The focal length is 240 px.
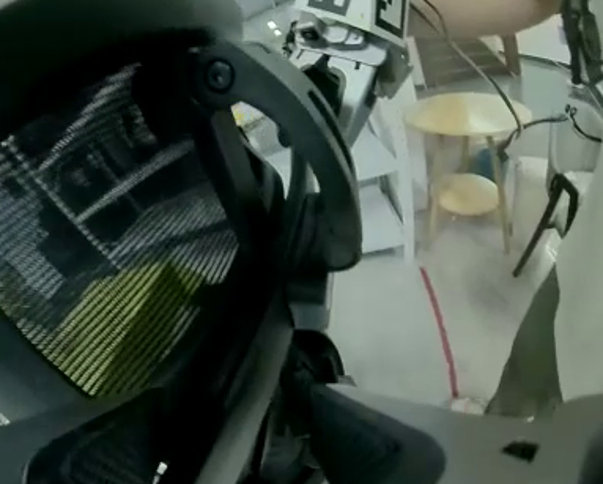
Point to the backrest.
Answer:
[85,235]

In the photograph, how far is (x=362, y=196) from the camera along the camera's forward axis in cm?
171.9

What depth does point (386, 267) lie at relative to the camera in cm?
140.7

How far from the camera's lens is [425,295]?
123.3 cm

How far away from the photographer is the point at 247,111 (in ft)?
3.113

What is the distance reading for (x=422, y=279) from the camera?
4.271 ft

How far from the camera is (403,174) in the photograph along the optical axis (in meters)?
1.090

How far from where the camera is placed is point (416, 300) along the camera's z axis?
48.35 inches

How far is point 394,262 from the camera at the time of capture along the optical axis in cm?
141.8
